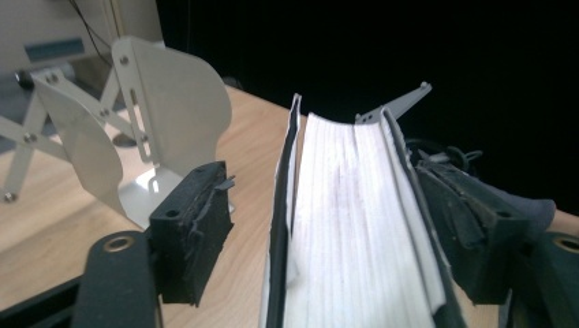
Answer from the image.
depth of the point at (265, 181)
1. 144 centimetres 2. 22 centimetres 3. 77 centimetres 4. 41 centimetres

4.

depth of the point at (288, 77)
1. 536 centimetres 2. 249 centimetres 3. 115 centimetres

3.

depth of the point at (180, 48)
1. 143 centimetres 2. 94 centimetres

1.

